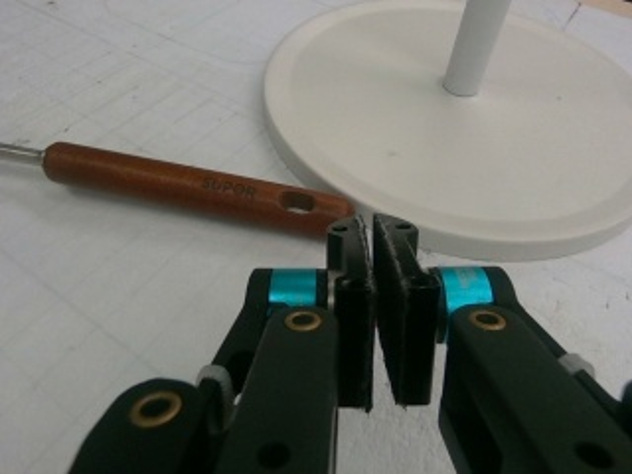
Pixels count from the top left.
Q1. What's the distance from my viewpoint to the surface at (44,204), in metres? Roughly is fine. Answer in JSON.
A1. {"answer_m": 0.18}

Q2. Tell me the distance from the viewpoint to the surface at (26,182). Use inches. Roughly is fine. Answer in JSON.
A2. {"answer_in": 7}

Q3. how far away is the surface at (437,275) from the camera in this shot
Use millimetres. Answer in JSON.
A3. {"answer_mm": 84}

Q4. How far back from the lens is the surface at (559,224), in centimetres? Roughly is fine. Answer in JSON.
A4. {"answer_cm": 17}

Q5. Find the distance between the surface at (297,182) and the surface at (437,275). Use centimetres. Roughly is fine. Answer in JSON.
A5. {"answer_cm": 12}

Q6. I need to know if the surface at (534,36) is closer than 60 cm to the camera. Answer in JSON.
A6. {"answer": true}

